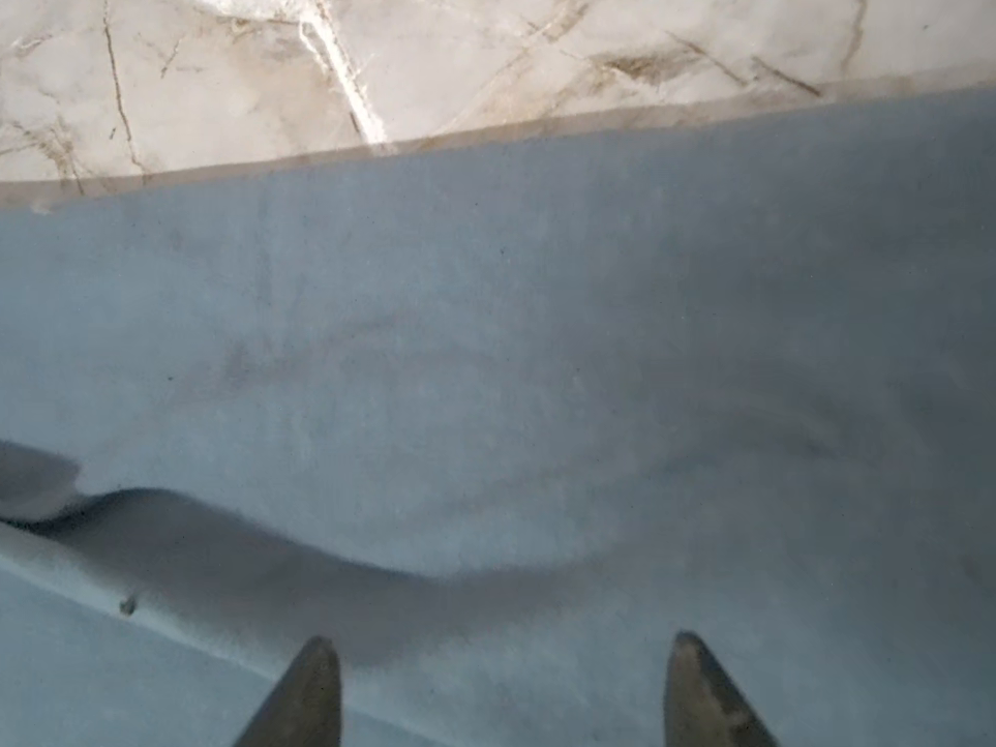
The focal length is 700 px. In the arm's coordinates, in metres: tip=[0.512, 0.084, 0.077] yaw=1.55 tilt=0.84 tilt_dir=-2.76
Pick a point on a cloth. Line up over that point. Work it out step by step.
Cloth: at (880, 391)
Going straight down, the gripper lands at: (602, 611)
Offset right in the picture ≈ 0.056 m
Offset up in the picture ≈ 0.038 m
Picture right, in the arm's axes = (cos(yaw), sin(yaw)) = (cos(1.55), sin(1.55)) = (0.021, 1.000)
Picture up, in the arm's axes = (-sin(yaw), cos(yaw)) = (-1.000, 0.021)
Move = offset right × picture right + offset up × picture up = 0.056 × (0.021, 1.000) + 0.038 × (-1.000, 0.021) = (-0.037, 0.057) m
Goal = tip + move = (0.512, 0.084) + (-0.037, 0.057) = (0.475, 0.141) m
Length of the move = √((-0.037)² + 0.057²) = 0.068 m
Lined up before moving (within 0.02 m)? 0.068 ≥ 0.02, so no
